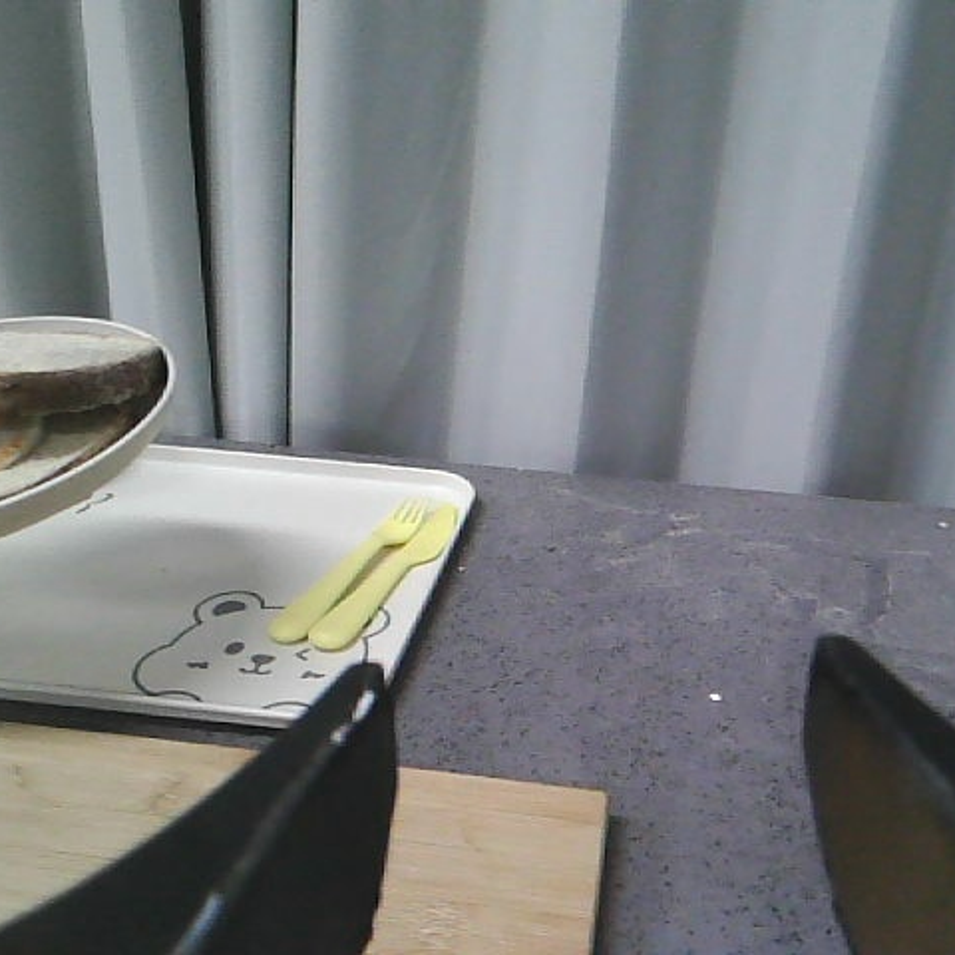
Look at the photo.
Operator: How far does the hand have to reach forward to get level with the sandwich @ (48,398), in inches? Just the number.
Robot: 12.2
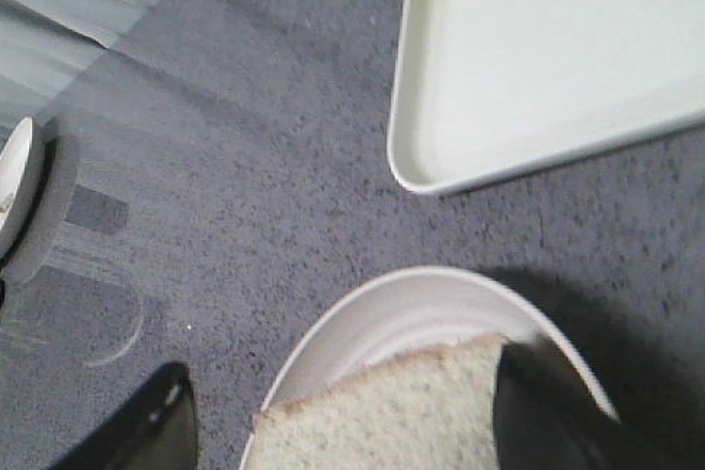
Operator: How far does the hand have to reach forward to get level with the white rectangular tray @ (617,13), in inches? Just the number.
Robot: 6.9
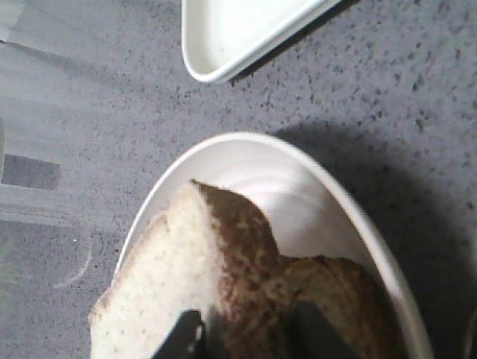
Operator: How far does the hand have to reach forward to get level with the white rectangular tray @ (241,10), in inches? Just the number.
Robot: 6.6
